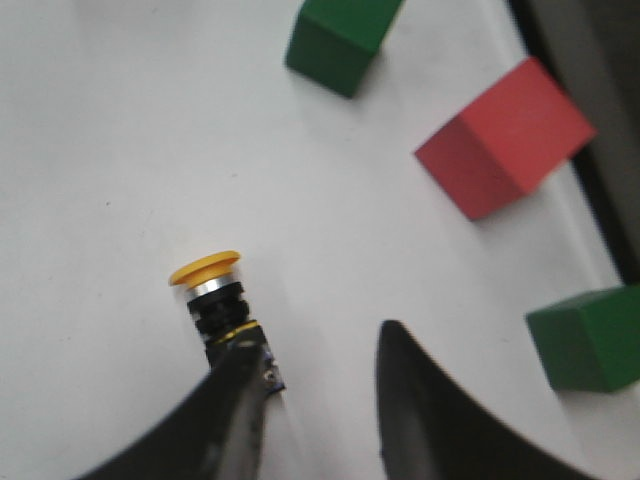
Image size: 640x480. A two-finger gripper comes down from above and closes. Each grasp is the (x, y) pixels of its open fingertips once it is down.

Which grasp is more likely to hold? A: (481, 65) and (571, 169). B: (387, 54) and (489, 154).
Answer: A

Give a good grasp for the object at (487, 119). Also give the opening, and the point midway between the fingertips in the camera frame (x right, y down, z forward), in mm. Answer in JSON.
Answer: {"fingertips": [[447, 85], [546, 199]], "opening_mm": 89, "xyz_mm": [107, -51, 294]}

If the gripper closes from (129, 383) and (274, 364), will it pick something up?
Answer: No

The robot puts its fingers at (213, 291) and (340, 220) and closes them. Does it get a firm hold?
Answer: No

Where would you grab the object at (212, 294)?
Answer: [[152, 273], [268, 319]]

